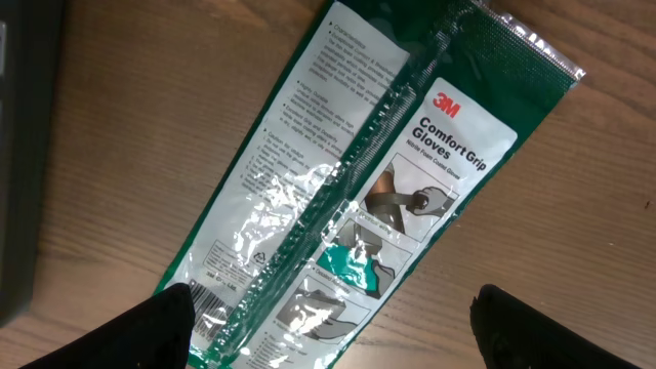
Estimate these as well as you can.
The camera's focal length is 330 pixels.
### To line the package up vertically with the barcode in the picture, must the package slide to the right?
no

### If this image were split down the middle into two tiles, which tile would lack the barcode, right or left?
right

